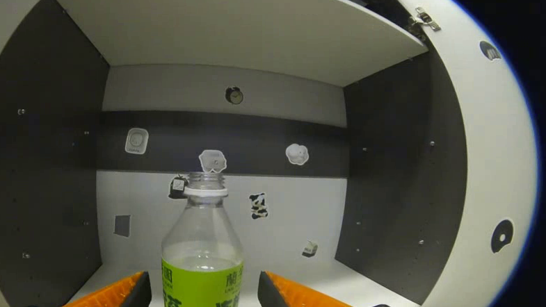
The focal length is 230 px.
Which one is less deep in the scene, the surface at (117, 154) or the surface at (245, 260)? -> The surface at (117, 154).
Which one is less deep in the scene, the back wall at (290, 217) or the surface at (339, 33)? -> The surface at (339, 33).
Which one is less deep in the scene, the surface at (79, 78) or the surface at (110, 114)? -> The surface at (79, 78).
Which one is less deep in the scene, the surface at (16, 176) or the surface at (141, 64)? -> The surface at (16, 176).
Find the real distance, not the image one, between the back wall at (290, 217) and the surface at (110, 114). Answer in metres. -> 0.383 m.
Q: distance between the surface at (117, 154) and the surface at (79, 78), in metres? -> 0.156 m.
Give the 3D distance separating the surface at (16, 176) and the surface at (141, 64). Answer in metres. -> 0.308 m.
